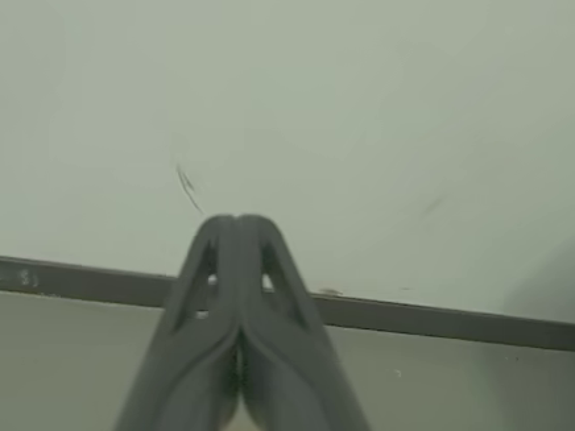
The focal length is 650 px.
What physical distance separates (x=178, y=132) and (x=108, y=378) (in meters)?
0.256

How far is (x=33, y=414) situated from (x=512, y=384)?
0.524 m

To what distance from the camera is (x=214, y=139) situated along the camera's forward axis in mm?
612

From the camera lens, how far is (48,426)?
0.604 meters

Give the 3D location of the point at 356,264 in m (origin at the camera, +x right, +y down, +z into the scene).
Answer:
(0.076, 0.052, 0.734)

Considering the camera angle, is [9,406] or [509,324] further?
[509,324]

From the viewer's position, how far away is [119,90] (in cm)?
56.9

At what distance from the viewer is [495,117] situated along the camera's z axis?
621 mm

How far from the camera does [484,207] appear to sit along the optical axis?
695 millimetres

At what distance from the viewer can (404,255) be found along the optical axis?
731 mm

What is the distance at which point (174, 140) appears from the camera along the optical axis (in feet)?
1.995

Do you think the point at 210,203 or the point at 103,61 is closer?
the point at 103,61

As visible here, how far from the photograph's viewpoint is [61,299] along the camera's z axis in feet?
2.353

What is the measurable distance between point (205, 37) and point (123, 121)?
115 mm

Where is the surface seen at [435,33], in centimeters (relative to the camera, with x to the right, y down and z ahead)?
(13.0, -15.9, 56.0)

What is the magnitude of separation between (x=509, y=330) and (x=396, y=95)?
37.6cm

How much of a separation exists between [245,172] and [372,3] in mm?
204

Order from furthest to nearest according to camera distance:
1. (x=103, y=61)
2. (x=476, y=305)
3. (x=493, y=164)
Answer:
1. (x=476, y=305)
2. (x=493, y=164)
3. (x=103, y=61)

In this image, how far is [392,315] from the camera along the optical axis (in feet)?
2.590

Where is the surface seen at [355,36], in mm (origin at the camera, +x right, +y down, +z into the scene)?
(60, -156, 555)

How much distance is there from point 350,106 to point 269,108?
0.244ft

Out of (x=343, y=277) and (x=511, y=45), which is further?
(x=343, y=277)

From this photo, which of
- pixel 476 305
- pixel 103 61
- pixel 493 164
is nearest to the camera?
pixel 103 61
